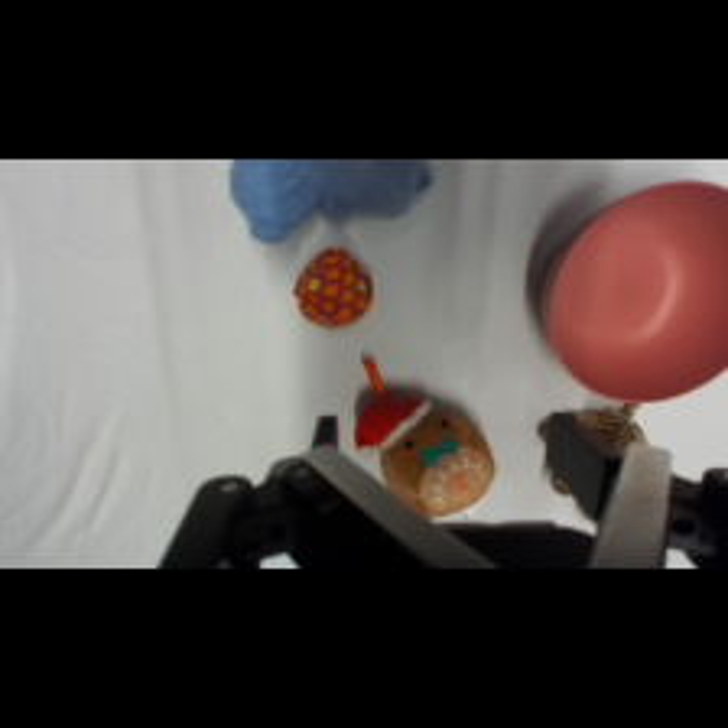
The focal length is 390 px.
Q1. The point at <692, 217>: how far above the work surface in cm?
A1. 3.9 centimeters

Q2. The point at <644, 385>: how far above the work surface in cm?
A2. 4.6 centimeters

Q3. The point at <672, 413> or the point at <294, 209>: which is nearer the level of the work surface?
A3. the point at <672, 413>

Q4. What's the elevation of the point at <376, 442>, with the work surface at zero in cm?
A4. 5.3 centimeters

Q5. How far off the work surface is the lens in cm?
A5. 37.6 centimeters

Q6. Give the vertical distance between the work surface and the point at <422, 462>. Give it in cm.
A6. 7.3 centimeters

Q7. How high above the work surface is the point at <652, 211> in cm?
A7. 2.9 centimeters

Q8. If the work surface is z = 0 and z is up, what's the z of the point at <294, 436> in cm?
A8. 0.0 centimeters

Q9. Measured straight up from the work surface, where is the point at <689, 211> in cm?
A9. 4.2 centimeters

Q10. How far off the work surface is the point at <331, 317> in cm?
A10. 5.1 centimeters

